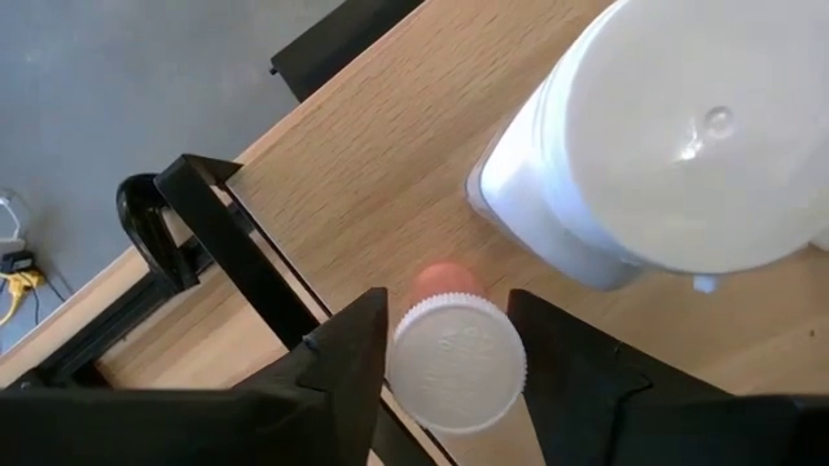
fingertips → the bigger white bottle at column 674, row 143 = 6.9 cm
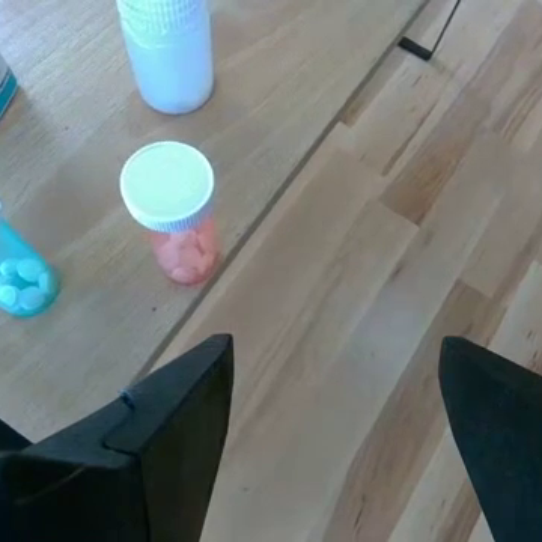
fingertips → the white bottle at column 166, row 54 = 14.3 cm
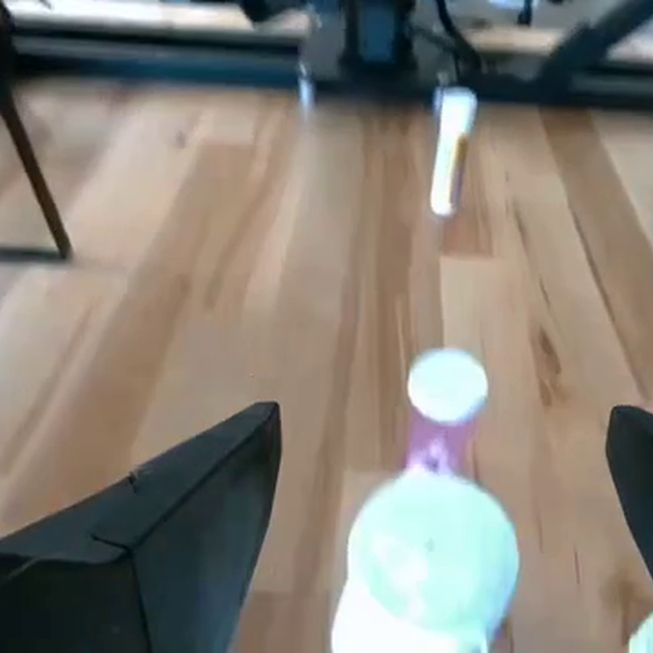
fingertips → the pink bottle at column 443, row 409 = 8.4 cm
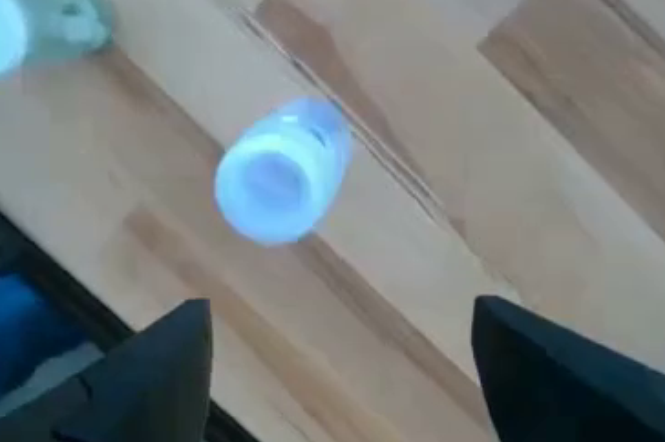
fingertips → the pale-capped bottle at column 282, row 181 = 5.8 cm
